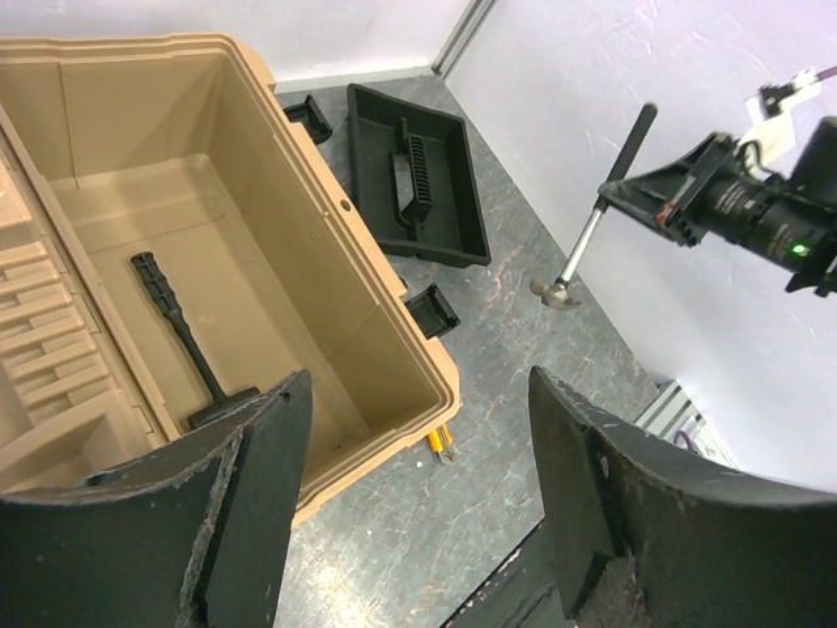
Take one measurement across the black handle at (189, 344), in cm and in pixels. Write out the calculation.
True span ≈ 18.2 cm
Edge pixels: (138, 253), (221, 400)
Apparent span = √((221 − 138)² + (400 − 253)²) = 169 px
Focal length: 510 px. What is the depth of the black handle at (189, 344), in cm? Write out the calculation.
Depth = focal length × true span / apparent span = 510 × 18.2 / 169 = 54.9 cm
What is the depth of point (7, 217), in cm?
12.5
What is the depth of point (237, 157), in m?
0.58
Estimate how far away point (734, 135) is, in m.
0.69
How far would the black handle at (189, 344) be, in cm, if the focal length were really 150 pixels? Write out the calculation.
Depth = focal length × true span / apparent span = 150 × 18.2 / 169 = 16.2 cm
